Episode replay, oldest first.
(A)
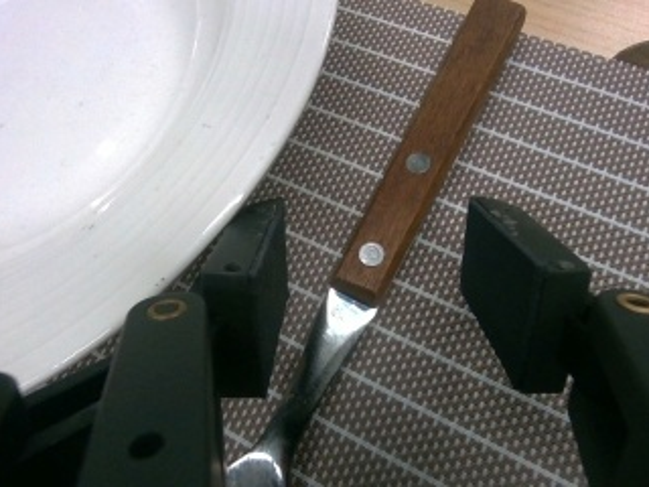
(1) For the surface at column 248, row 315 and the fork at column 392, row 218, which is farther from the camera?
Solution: The fork at column 392, row 218 is deeper.
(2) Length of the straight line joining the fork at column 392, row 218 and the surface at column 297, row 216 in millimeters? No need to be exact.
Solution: About 28 millimetres, straight-line.
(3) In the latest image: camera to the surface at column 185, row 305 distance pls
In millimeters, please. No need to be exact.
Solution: 69 millimetres or so.
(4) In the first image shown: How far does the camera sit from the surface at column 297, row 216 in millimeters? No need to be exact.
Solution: That's 123 millimetres.
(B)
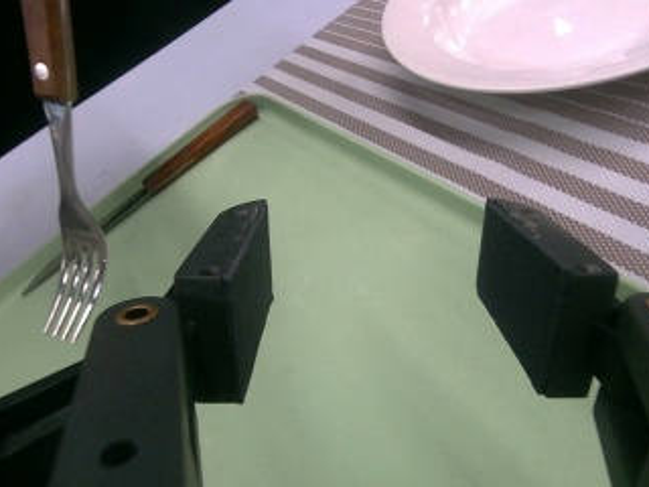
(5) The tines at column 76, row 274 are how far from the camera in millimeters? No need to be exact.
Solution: Depth: 243 millimetres.
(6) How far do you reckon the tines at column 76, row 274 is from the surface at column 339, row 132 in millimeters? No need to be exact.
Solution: About 169 millimetres.
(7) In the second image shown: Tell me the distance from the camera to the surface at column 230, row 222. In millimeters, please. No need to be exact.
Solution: Around 97 millimetres.
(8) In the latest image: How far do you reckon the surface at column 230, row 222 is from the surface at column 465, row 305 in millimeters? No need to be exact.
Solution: Around 127 millimetres, point to point.
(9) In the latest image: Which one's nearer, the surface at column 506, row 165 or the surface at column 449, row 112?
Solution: Pretty sure it's the surface at column 506, row 165.
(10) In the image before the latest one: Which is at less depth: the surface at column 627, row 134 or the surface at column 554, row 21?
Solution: The surface at column 627, row 134 is nearer.
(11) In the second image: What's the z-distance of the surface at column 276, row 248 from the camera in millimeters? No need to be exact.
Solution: About 248 millimetres.
